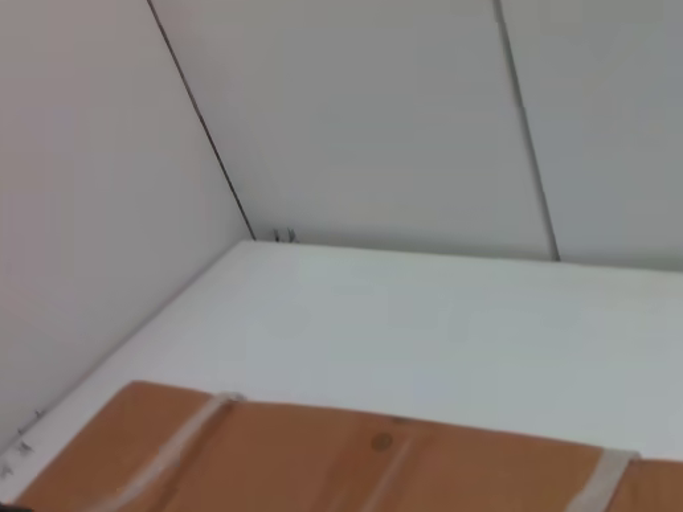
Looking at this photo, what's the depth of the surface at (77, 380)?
847 mm
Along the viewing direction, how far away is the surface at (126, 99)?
860 mm
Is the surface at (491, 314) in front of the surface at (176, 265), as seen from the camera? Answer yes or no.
yes
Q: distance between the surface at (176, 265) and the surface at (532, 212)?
429 mm
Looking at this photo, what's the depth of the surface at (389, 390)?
646 mm
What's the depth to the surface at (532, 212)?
713 mm
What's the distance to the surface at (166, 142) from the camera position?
906 mm
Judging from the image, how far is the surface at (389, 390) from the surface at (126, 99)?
441 mm
